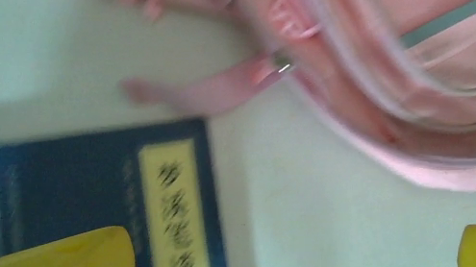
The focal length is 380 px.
If the book near 96,221 is your reference, is the bag near 442,20 up or down in this image? up
In terms of the image's left and right, which way does the book near 96,221 go to reach the bag near 442,20? right
